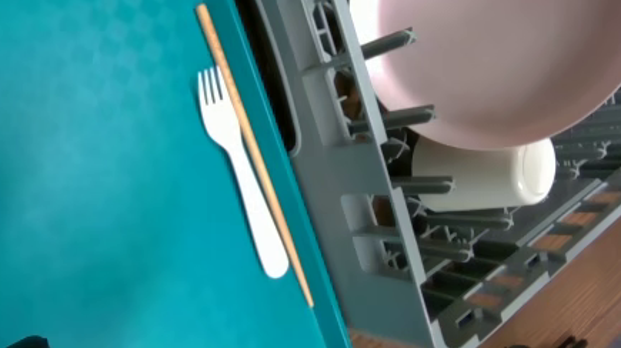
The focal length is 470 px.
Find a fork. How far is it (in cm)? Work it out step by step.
Location: (220, 119)
Opposite edges: (203, 72), (277, 277)
Apparent size = sqrt((277 - 203)^2 + (277 - 72)^2) = 218 px
Real size ≈ 15.9 cm
Distance = focal length * real size / apparent size = 470 * 15.9 / 218 = 34.3 cm
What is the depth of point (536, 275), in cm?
37.2
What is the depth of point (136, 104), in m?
0.301
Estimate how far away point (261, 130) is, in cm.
33.8
